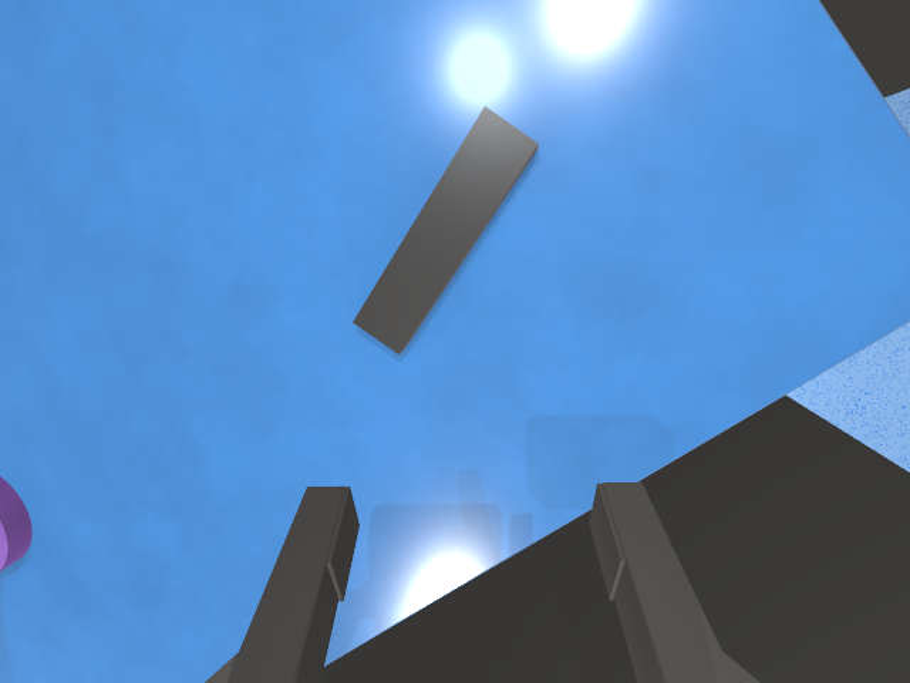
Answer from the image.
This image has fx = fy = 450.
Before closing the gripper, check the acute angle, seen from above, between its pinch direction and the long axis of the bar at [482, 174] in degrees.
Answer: ~54°
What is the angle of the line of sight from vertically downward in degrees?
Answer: ~16°
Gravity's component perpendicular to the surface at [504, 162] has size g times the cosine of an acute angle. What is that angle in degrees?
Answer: ~0°
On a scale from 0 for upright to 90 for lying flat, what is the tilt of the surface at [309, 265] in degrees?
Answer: ~90°
